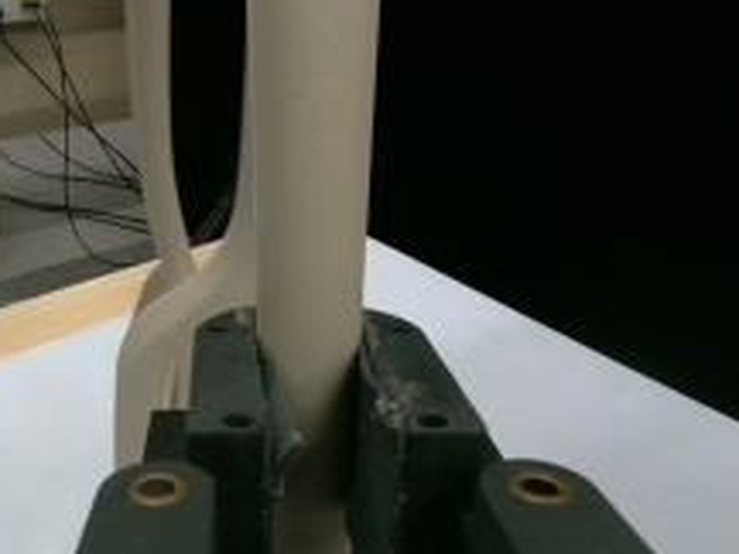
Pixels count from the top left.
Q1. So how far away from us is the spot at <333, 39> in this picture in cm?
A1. Approximately 7.0 cm

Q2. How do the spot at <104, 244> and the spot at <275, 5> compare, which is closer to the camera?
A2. The spot at <275, 5>

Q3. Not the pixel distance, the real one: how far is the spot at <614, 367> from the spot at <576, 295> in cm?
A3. Approximately 71.6 cm

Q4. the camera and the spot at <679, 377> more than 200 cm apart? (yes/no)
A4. No

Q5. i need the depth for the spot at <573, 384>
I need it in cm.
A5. Approximately 54.2 cm

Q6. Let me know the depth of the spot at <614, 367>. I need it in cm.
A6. Approximately 57.1 cm

